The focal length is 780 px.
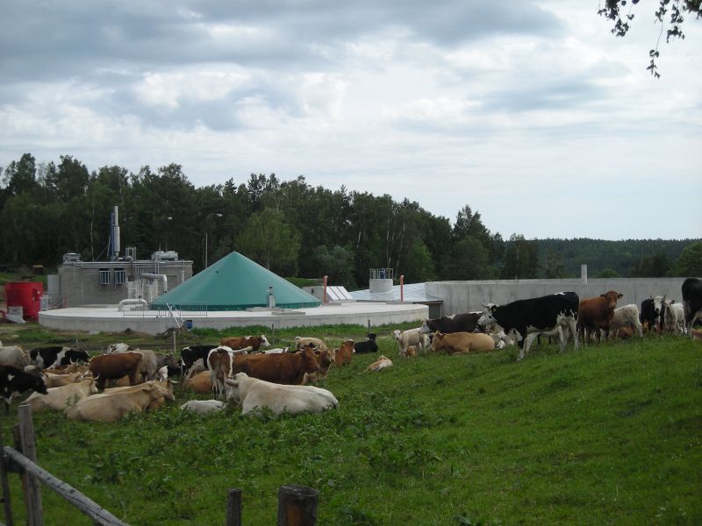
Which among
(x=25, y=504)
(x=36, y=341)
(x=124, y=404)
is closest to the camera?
(x=25, y=504)

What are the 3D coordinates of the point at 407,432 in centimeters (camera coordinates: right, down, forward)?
(82, 247, 1130)

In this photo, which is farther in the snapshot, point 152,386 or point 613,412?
point 152,386

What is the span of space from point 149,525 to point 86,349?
73.9 feet

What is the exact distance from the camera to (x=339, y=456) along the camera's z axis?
33.0ft

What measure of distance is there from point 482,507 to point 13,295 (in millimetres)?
47053

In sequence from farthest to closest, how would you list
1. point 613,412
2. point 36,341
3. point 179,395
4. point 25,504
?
point 36,341
point 179,395
point 613,412
point 25,504

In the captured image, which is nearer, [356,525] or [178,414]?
[356,525]

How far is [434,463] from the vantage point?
933cm

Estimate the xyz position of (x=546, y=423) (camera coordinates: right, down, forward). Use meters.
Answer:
(2.60, 2.14, 10.34)

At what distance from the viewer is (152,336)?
114 ft

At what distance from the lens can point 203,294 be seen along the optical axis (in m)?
43.8

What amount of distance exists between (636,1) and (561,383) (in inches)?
227

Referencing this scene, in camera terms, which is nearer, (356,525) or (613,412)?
(356,525)

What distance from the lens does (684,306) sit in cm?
1780

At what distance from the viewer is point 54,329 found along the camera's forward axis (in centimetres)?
4034

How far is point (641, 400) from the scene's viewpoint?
1014 centimetres

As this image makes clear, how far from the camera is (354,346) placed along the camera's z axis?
25.1 m

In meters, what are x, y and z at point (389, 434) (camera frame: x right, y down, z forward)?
(0.52, 2.34, 10.59)

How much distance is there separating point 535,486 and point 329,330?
92.1 feet

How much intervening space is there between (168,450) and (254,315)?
2783 cm

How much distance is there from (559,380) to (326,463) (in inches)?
179

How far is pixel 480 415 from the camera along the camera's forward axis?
38.8 feet
